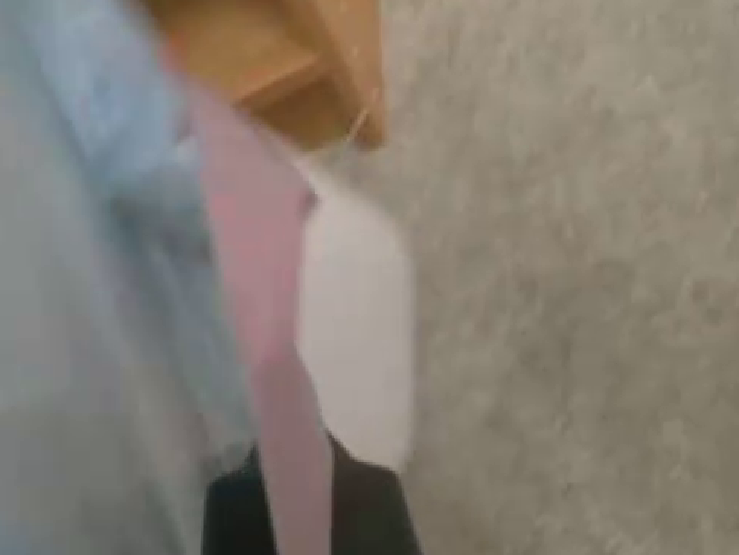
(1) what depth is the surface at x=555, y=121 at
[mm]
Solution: 475 mm.
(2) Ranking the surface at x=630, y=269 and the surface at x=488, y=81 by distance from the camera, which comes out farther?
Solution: The surface at x=488, y=81.
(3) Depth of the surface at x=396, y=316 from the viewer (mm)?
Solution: 466 mm.
